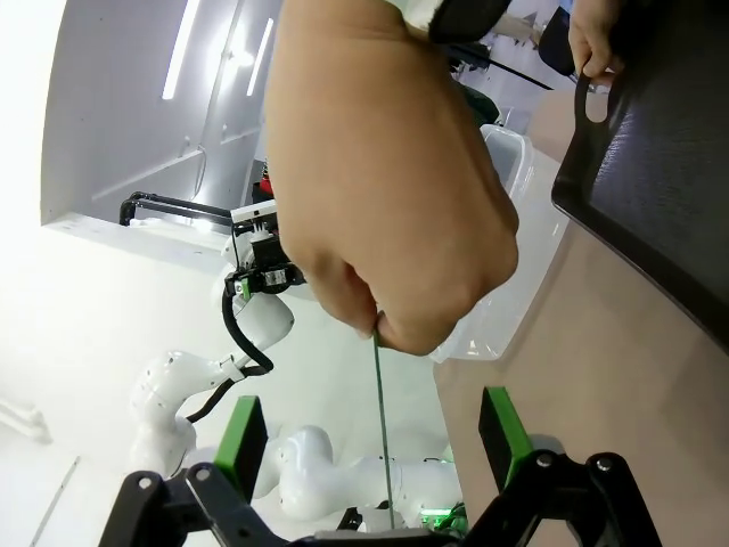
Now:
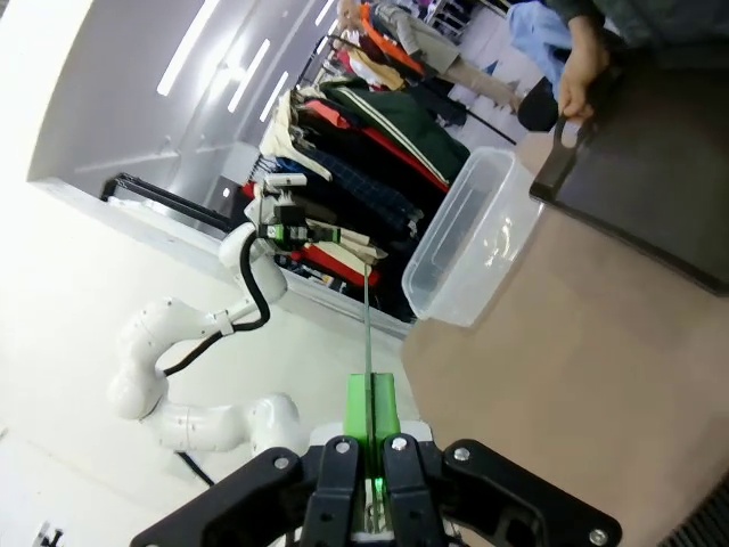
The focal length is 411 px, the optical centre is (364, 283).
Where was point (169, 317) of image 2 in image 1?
[174, 374]
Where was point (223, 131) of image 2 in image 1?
[246, 116]
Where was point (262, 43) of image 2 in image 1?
[266, 23]
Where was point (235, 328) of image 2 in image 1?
[245, 373]
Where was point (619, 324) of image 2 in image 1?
[678, 410]
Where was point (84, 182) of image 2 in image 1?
[103, 210]
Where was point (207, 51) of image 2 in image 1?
[206, 44]
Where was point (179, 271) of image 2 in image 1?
[209, 284]
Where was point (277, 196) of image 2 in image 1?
[252, 230]
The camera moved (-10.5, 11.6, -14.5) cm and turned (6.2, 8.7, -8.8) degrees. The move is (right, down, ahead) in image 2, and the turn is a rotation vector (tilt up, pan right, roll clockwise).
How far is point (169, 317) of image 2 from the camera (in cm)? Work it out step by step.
In image 1: (174, 374)
Lens distortion: too large to triangulate
Depth by eye: about 80.3 cm
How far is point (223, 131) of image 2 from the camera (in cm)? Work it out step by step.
In image 1: (246, 116)
Lens distortion: too large to triangulate
Depth by eye: about 517.5 cm
